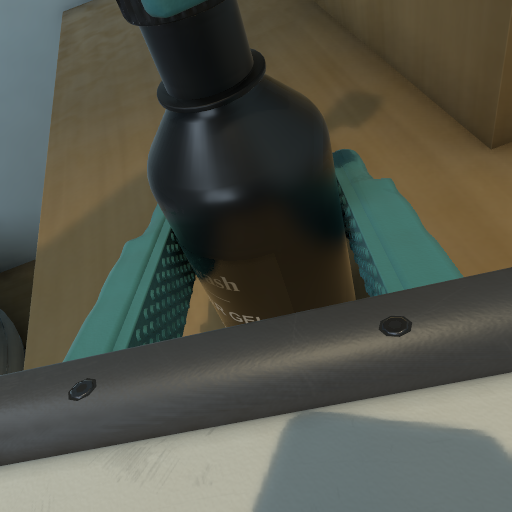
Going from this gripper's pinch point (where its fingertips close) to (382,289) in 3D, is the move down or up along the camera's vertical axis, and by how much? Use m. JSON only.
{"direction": "down", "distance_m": 0.030}

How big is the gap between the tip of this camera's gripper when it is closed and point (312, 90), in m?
0.20

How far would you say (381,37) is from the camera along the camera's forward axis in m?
0.34

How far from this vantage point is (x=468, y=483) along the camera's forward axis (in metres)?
0.04

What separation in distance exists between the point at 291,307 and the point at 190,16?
0.296 feet

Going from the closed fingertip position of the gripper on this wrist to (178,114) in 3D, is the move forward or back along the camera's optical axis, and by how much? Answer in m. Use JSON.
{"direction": "back", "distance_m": 0.065}

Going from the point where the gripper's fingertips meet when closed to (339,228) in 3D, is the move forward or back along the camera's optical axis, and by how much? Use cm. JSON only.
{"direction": "back", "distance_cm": 3.5}

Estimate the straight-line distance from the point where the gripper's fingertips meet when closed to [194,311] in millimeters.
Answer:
82

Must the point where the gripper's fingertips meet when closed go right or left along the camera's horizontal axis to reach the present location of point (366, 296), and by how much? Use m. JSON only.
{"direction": "right", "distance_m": 0.050}

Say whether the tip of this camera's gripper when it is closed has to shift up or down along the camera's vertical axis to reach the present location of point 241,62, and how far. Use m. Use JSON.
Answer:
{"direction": "up", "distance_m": 0.024}

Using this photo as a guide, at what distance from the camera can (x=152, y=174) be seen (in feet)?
0.43

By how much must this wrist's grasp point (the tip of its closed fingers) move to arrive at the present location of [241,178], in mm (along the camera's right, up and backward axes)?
(-6, -3, 68)

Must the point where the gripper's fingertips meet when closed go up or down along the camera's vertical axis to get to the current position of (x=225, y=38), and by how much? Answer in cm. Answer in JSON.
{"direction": "up", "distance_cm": 2.7}

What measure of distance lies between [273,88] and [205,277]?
0.203ft

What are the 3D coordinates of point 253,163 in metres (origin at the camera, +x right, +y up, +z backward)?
(-0.001, 0.023, -0.116)

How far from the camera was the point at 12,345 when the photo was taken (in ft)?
2.42

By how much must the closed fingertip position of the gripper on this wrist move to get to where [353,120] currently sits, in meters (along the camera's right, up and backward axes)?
(0.064, 0.070, -0.128)

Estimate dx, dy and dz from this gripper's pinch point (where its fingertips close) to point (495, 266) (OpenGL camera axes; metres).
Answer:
(0.108, -0.028, -0.026)

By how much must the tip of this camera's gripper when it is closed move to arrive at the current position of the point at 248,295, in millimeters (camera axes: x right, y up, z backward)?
(-5, -35, 39)

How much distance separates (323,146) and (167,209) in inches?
1.84
